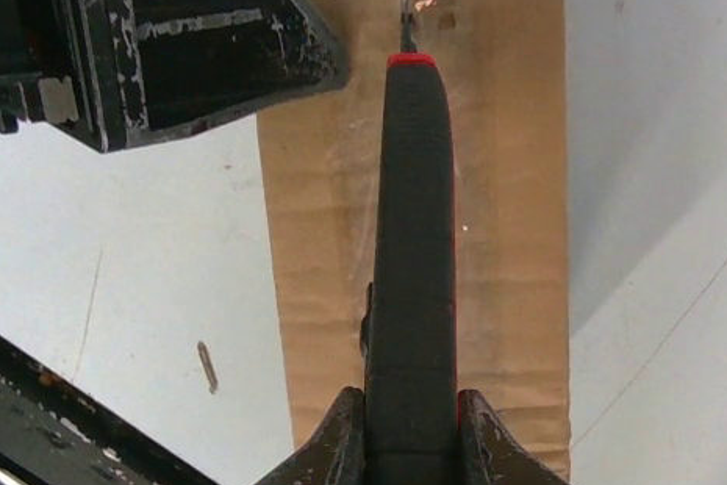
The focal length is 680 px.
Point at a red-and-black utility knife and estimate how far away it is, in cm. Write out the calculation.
Location: (408, 332)
Edge pixels: (362, 351), (455, 349)
Span in the image = sqrt((455 - 362)**2 + (351 - 349)**2) = 93 px
True span ~ 1.7 cm
Depth = focal length * true span / span in the image = 680 * 1.7 / 93 = 12.4 cm
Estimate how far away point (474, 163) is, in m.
0.212
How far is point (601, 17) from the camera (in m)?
0.312
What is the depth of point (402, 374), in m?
0.121
